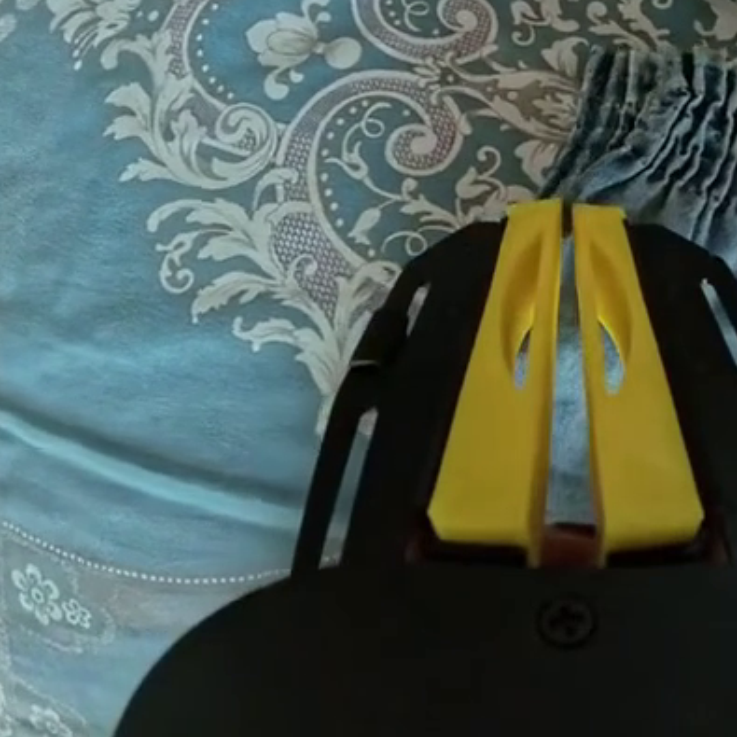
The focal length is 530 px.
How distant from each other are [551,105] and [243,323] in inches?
8.00

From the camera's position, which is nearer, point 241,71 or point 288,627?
point 288,627

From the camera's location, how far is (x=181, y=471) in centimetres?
28.2

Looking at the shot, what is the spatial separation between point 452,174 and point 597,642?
24.7cm

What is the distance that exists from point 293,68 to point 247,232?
92 mm

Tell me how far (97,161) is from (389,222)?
169mm

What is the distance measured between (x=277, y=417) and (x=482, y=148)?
0.576 feet

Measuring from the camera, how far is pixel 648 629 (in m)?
0.049

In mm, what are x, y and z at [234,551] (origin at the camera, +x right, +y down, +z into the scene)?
(-76, 98, 285)

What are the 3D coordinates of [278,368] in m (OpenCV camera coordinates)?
(-0.045, 0.001, 0.274)

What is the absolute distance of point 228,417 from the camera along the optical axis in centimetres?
27.8

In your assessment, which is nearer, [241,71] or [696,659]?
[696,659]

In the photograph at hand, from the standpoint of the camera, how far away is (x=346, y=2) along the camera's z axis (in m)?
0.253

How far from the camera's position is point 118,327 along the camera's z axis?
27.6 cm

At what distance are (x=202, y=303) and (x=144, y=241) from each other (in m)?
0.046

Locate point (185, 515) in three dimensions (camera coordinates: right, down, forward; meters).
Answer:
(-0.101, 0.080, 0.285)

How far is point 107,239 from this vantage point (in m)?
0.273

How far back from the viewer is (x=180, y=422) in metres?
0.280

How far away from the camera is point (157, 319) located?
0.900ft

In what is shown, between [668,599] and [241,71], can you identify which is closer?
[668,599]

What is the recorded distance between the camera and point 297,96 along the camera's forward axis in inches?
10.22
